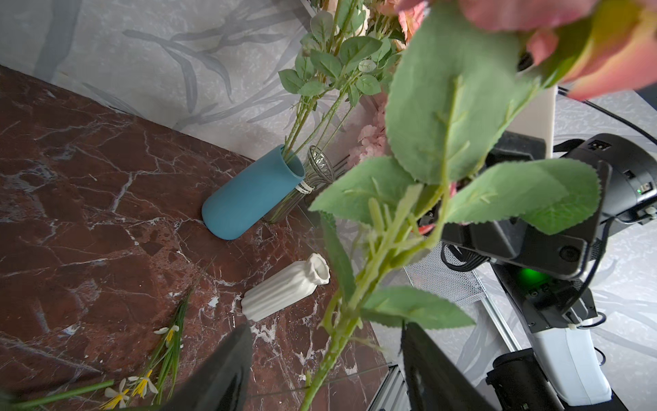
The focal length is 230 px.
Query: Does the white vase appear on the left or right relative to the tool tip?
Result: left
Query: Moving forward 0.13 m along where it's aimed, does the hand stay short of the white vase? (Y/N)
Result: Y
